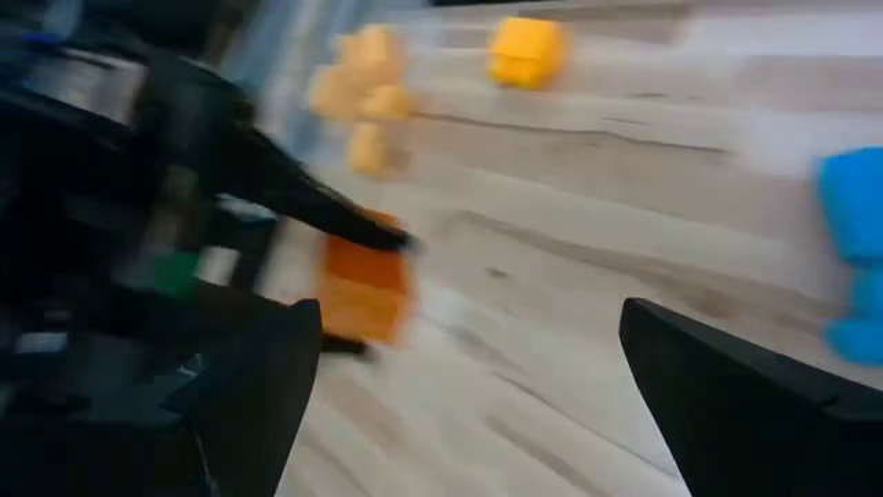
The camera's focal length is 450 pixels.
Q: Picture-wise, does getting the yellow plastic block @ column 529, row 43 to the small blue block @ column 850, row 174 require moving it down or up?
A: Down.
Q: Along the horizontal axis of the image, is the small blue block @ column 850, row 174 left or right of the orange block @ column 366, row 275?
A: Right.
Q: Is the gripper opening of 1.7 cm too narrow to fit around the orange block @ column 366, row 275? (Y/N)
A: Y.
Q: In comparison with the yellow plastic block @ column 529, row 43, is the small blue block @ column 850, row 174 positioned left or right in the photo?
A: Right.
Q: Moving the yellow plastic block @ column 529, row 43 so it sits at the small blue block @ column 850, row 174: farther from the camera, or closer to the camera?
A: Closer.
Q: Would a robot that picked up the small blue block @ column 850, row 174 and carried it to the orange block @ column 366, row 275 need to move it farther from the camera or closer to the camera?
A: Closer.
